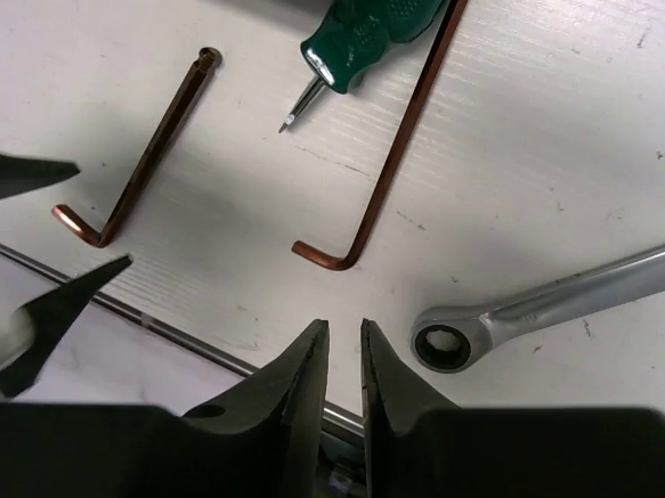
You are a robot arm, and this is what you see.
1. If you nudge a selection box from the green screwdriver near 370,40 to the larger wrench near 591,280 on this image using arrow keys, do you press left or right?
right
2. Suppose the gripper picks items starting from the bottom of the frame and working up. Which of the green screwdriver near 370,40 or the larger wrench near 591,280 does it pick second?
the green screwdriver
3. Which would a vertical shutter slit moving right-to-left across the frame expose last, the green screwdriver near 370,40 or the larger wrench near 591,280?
the green screwdriver
